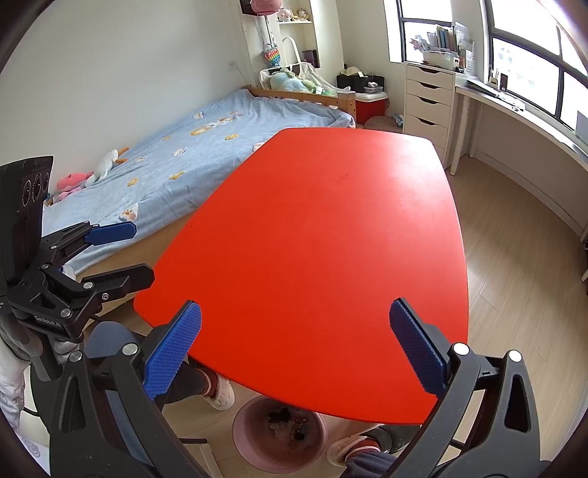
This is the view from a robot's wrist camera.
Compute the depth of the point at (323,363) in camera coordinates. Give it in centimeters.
22.9
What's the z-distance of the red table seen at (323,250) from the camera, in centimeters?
34.5
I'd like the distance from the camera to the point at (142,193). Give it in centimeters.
73.7
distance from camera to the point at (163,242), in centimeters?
69.8
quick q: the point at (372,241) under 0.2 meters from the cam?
No
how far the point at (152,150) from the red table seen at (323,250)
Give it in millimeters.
1360
